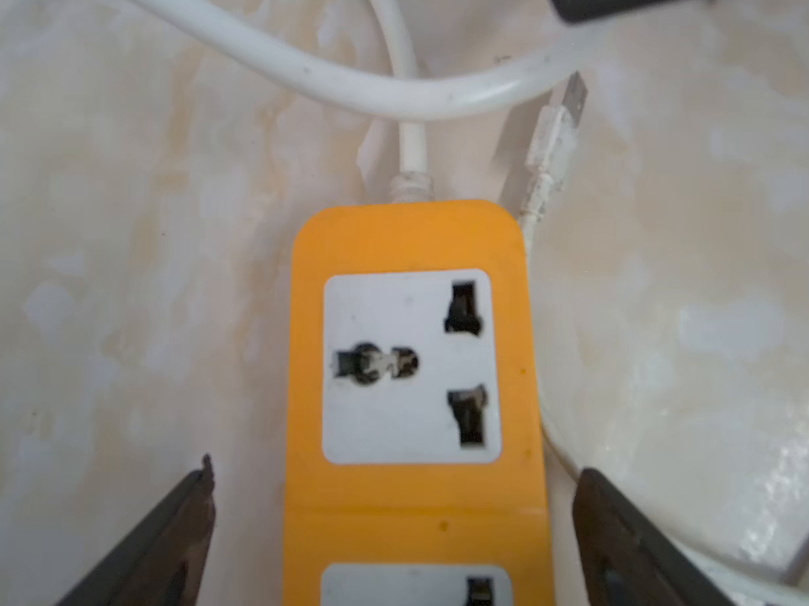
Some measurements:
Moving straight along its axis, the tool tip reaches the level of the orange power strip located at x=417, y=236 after 21 millimeters.
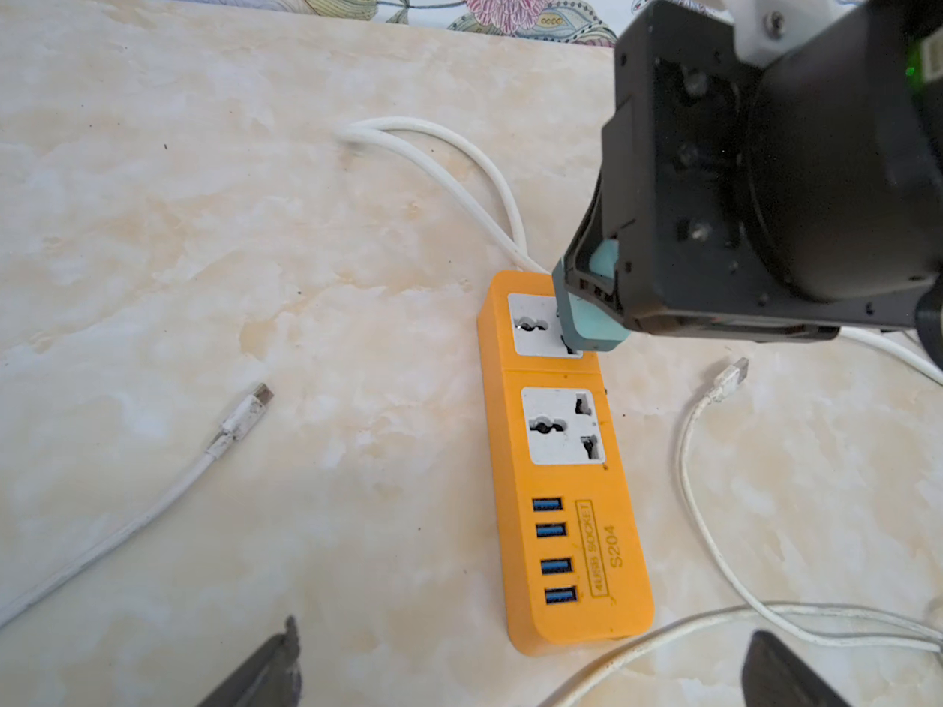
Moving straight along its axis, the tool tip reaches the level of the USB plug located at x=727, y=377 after 198 millimeters.
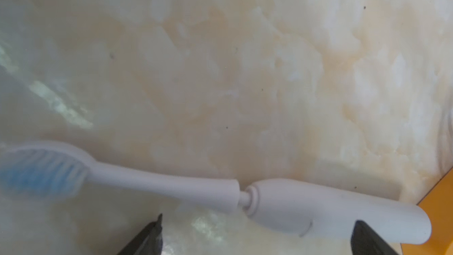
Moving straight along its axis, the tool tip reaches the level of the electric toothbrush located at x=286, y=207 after 13 millimeters.
